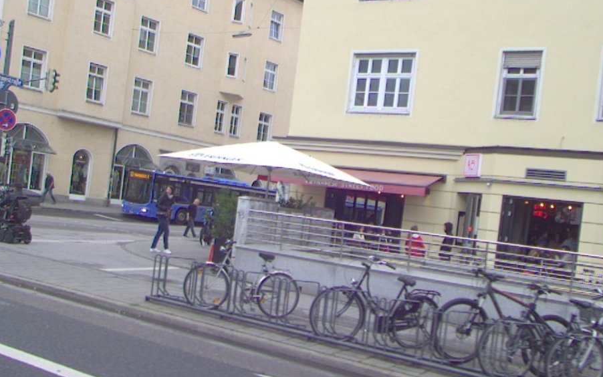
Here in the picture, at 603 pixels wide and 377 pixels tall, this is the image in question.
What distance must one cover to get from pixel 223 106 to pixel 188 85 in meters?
3.84

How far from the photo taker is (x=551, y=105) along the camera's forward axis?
19249mm

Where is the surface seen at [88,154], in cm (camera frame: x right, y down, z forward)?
(-1287, -195, 3981)

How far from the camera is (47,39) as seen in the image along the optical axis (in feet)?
123

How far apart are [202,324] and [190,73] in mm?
38256

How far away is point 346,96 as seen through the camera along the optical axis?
891 inches

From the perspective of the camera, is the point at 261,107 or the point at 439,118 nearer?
the point at 439,118

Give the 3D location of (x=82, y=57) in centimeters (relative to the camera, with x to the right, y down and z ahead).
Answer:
(-1268, -727, 3838)

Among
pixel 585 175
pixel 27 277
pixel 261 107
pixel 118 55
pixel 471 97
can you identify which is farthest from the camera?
pixel 261 107

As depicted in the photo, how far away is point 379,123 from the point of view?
21.9 m

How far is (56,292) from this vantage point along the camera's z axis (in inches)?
388

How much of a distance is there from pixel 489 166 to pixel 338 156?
17.6 ft

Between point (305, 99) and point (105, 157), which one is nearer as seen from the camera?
point (305, 99)

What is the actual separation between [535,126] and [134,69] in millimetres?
28780

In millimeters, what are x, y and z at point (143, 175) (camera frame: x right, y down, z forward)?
(-9012, -700, 37512)

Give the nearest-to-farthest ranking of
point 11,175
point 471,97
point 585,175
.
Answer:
1. point 585,175
2. point 471,97
3. point 11,175

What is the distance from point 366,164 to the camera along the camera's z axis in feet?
71.9

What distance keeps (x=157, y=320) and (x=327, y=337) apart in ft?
7.79

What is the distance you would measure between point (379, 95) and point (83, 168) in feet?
103

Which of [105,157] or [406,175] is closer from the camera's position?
[406,175]

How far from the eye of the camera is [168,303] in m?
9.52

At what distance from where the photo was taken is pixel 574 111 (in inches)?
744

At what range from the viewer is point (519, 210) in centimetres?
2177
